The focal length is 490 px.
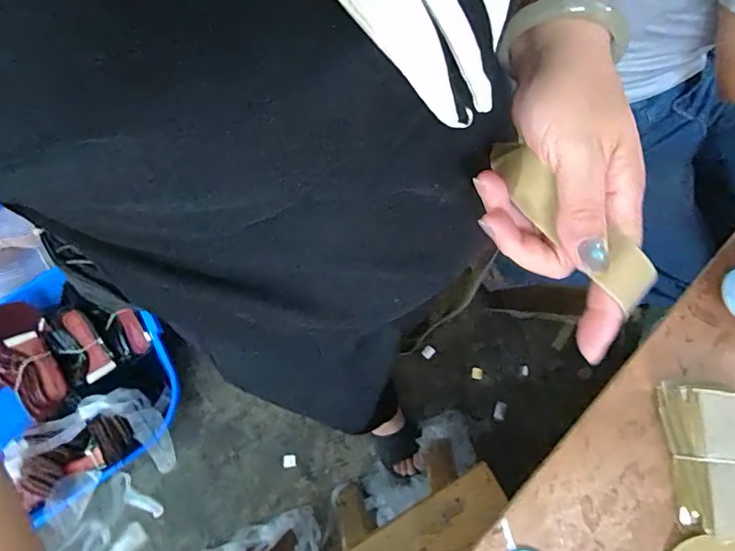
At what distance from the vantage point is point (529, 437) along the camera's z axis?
1.22 metres

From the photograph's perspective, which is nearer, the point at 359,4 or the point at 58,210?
the point at 359,4

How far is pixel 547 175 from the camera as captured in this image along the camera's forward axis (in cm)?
23.6

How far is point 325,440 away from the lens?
1.29m

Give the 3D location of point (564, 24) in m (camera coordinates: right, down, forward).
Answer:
(0.101, -0.128, 0.232)

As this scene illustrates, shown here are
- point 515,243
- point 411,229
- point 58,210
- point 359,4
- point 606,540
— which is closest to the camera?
point 359,4

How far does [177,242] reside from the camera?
260 millimetres

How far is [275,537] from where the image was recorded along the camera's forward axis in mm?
1199

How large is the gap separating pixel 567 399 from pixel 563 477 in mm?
724

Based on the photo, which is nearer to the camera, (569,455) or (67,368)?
(569,455)

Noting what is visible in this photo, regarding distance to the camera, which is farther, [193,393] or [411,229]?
[193,393]

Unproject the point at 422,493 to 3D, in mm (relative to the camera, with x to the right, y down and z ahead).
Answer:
(129, 489, 1157)

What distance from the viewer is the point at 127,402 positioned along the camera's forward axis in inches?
42.97

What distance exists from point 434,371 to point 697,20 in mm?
958

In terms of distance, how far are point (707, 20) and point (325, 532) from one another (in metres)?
1.22

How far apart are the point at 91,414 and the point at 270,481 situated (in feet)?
1.45

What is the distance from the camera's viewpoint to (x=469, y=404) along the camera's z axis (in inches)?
49.76

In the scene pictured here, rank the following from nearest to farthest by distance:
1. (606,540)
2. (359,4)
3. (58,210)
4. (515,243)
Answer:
1. (359,4)
2. (58,210)
3. (515,243)
4. (606,540)

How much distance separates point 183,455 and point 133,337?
32.8 centimetres

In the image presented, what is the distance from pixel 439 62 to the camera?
0.17m

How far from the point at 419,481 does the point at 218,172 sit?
1.12 meters

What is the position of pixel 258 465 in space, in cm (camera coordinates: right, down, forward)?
(-26.8, 46.4, 127.5)

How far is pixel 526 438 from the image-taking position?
121.8cm
